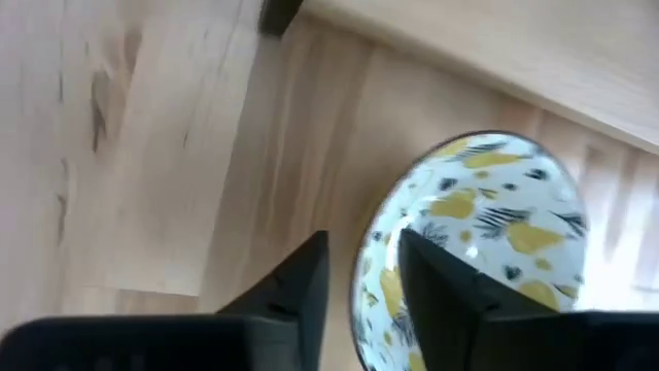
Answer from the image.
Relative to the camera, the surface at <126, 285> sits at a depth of 11.0 centimeters.
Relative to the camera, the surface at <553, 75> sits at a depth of 14.3 centimeters.
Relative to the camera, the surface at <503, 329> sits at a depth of 5.0 centimeters.
